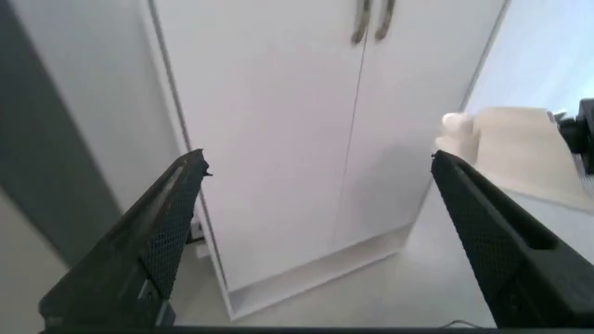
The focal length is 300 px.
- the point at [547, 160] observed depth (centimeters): 24
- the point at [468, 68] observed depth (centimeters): 47
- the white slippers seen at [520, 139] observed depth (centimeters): 26
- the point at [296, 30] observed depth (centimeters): 31
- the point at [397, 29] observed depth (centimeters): 37
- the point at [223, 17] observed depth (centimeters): 27
